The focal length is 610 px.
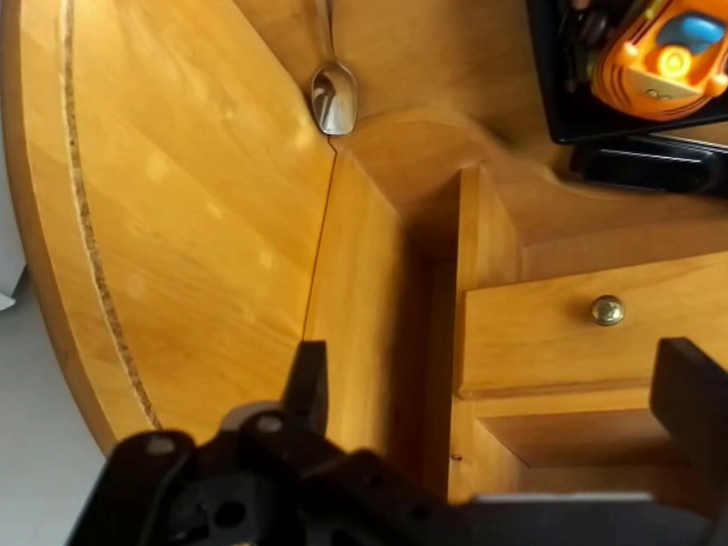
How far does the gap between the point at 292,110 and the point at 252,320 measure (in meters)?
0.185

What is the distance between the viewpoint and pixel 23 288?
4.713 feet

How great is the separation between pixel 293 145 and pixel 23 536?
102.4 cm

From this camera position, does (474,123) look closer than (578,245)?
Yes

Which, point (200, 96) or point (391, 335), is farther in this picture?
point (391, 335)

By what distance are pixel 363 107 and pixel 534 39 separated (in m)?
0.164

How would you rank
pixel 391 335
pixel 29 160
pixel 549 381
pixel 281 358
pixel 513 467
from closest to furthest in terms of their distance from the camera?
pixel 29 160 → pixel 549 381 → pixel 281 358 → pixel 513 467 → pixel 391 335

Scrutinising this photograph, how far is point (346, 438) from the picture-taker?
0.458m

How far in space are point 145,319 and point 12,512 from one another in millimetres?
1059

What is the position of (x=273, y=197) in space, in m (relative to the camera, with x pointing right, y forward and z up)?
(-0.066, 0.450, 0.055)

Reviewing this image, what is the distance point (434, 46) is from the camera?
0.456 metres

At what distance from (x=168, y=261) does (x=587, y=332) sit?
0.265 m

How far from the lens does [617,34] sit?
37.7 cm

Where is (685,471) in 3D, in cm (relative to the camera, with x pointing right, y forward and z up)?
(24.5, 45.8, -15.2)

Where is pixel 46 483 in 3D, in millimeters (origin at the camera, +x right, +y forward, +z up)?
(-602, 1169, -400)

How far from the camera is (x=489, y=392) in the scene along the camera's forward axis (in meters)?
0.412

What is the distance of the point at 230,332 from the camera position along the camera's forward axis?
1.271 ft

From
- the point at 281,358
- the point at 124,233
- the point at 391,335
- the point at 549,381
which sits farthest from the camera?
the point at 391,335

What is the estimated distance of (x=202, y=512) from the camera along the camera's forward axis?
112mm

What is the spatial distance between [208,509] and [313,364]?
4.1 cm

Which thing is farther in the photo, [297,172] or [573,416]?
[297,172]

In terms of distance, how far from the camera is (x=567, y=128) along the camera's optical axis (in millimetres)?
450

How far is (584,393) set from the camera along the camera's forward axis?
39.1cm
